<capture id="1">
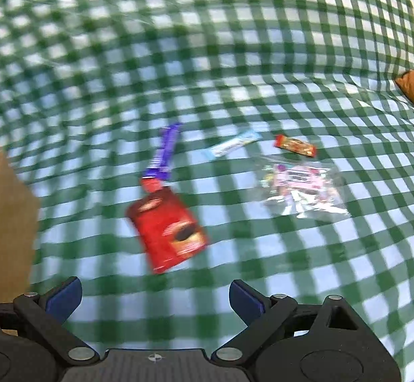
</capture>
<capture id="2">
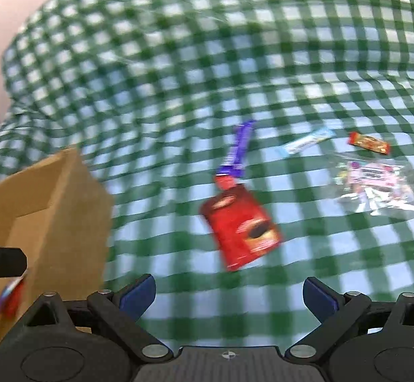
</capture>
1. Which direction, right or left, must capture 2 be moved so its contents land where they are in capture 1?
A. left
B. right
A
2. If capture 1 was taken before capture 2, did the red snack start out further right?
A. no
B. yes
A
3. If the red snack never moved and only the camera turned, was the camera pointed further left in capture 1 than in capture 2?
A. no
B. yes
A
